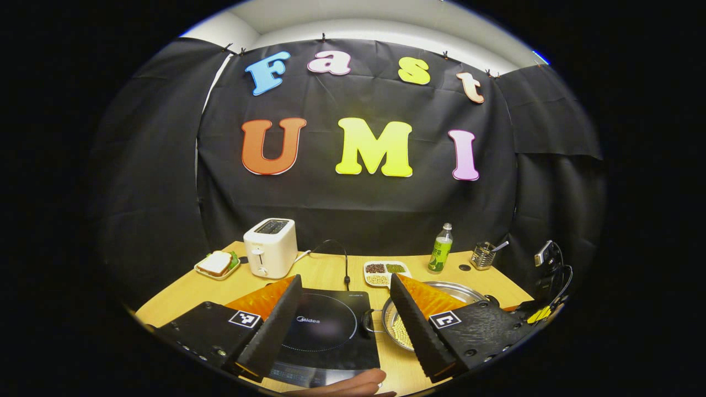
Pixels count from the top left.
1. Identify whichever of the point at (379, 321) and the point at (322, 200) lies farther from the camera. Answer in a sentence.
From the camera's viewpoint, the farther of the point at (379, 321) and the point at (322, 200) is the point at (322, 200).
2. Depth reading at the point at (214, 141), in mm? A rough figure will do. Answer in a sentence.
The point at (214, 141) appears at a camera distance of 623 mm.
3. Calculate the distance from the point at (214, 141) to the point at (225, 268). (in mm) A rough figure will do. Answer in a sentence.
The actual distance between the point at (214, 141) and the point at (225, 268) is close to 680 mm.
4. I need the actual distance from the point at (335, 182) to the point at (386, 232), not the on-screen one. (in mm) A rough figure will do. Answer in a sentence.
The distance from the point at (335, 182) to the point at (386, 232) is 339 mm.
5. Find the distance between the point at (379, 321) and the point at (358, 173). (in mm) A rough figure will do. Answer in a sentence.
The point at (358, 173) lies at a distance from the point at (379, 321) of about 628 mm.
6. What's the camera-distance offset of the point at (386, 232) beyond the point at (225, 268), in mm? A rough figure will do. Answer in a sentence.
Seen from the camera, the point at (386, 232) lies further off than the point at (225, 268) by about 373 mm.
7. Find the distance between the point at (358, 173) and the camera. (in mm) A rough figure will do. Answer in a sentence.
By my estimate, the point at (358, 173) is 749 mm from the camera.
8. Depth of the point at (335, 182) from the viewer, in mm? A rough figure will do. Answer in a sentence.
From the lens, the point at (335, 182) is about 746 mm away.
